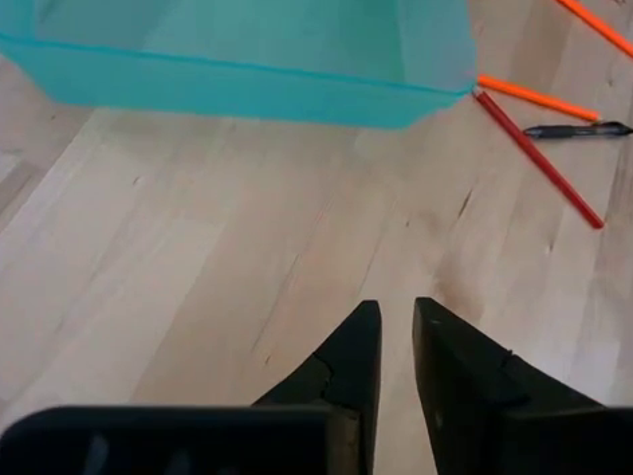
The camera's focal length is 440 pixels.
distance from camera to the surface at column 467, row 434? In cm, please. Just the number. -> 6.5
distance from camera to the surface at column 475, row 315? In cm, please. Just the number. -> 31.2
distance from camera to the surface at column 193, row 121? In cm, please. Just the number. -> 27.5
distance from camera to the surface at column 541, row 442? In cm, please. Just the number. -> 4.4
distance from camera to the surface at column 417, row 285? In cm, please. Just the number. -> 30.2
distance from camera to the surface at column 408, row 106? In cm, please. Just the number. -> 27.4
